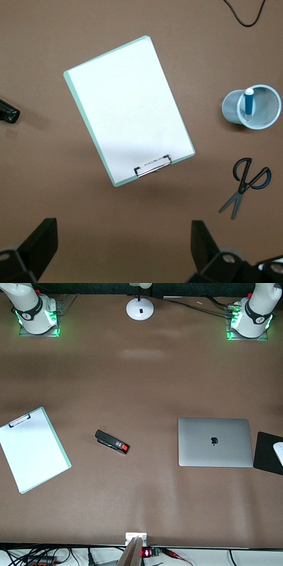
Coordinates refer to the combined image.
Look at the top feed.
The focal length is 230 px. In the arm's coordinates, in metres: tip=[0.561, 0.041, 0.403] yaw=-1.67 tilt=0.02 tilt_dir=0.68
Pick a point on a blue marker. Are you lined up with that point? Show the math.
Blue marker: at (248, 101)
Where the gripper would land: (138, 150)
Offset right in the picture ≈ 0.229 m
Offset up in the picture ≈ 0.109 m
Picture right, in the arm's axes = (cos(yaw), sin(yaw)) = (cos(-1.67), sin(-1.67)) = (-0.099, -0.995)
Picture up, in the arm's axes = (-sin(yaw), cos(yaw)) = (0.995, -0.099)
Move = offset right × picture right + offset up × picture up = 0.229 × (-0.099, -0.995) + 0.109 × (0.995, -0.099) = (0.086, -0.239) m
New position = tip + move = (0.561, 0.041) + (0.086, -0.239) = (0.647, -0.198) m
Length of the move = √(0.086² + (-0.239)²) = 0.254 m
Lined up (within 0.02 m)? 0.254 ≥ 0.02, so no
